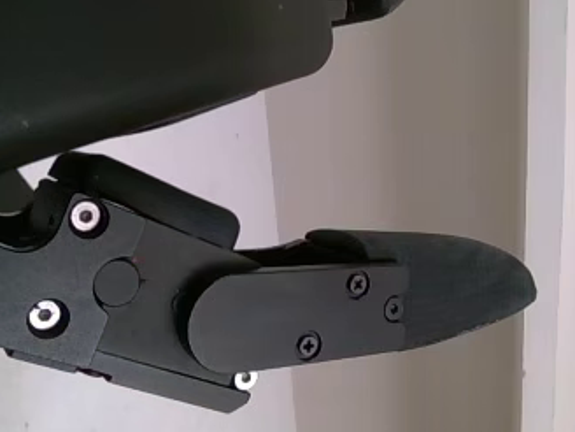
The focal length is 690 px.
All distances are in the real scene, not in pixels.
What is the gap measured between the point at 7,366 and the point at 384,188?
0.944 ft

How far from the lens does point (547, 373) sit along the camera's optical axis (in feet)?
1.466

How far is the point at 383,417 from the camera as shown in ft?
1.750

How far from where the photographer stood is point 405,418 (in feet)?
1.735

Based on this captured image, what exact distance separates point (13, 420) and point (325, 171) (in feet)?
0.914

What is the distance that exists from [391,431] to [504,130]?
0.248 meters

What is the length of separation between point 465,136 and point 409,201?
5.8 cm

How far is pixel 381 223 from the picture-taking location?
0.482 m

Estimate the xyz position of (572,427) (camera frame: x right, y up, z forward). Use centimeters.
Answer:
(22.0, -16.3, 53.5)

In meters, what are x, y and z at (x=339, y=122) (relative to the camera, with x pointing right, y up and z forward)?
(0.035, 0.063, 0.464)

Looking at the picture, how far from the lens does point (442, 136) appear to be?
0.451m

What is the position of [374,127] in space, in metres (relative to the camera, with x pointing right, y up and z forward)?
(0.058, 0.059, 0.460)

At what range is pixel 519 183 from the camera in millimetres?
432

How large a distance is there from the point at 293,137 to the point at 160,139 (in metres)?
0.143

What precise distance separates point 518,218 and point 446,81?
0.099m

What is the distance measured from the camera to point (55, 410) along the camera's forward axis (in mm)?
278

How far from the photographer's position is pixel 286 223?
19.56 inches

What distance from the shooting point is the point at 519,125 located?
419 mm
